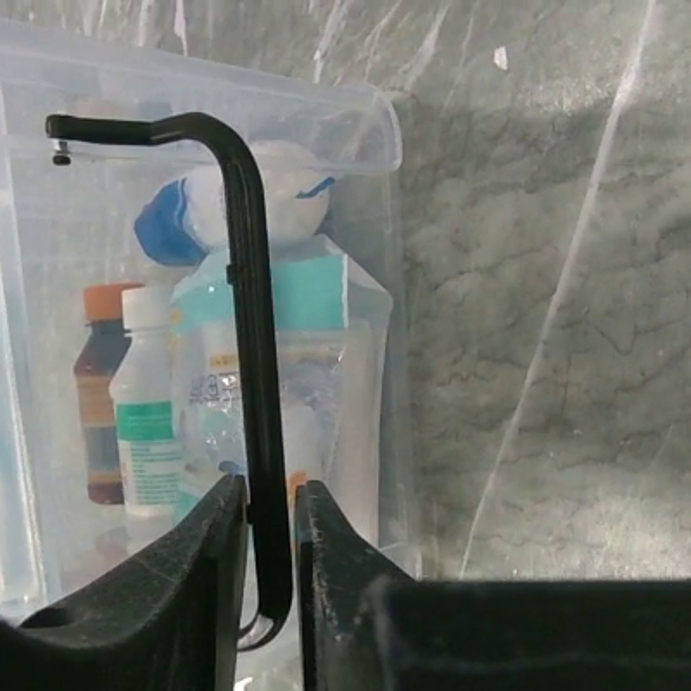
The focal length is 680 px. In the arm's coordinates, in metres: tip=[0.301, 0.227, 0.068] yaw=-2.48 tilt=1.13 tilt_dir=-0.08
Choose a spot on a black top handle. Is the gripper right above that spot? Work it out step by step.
Black top handle: pixel (244, 197)
Spot straight below the gripper: (283, 486)
Offset right in the image ≈ 0.003 m
Offset up in the image ≈ 0.061 m
Image right, in the arm's axes = (cos(yaw), sin(yaw)) = (cos(-2.48), sin(-2.48)) = (-0.789, -0.614)
Image up, in the arm's axes = (-sin(yaw), cos(yaw)) = (0.614, -0.789)
Move = offset right · image right + offset up · image up = 0.003 · (-0.789, -0.614) + 0.061 · (0.614, -0.789) = (0.035, -0.050) m
Target = tip + move = (0.301, 0.227) + (0.035, -0.050) = (0.336, 0.177) m
Distance to move = √(0.035² + (-0.050)²) = 0.061 m
Lined up (within 0.02 m)? 0.061 ≥ 0.02, so no
